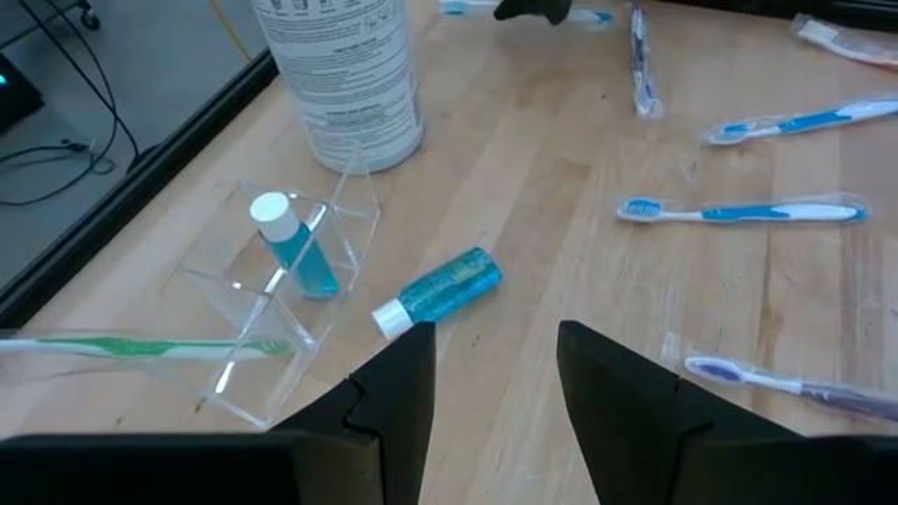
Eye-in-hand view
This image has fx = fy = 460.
Depth-wise, along the approach, the handle at pixel (839, 397) lies in front of the fingers by 12.4 cm.
Depth-wise, along the approach, the white cap at pixel (272, 215) lies in front of the fingers by 14.9 cm.
To point right at the handle at pixel (839, 397), I need to shift 21.6 cm to the right and 11.2 cm down.
The side of the gripper that the white cap at pixel (272, 215) is on is the left.
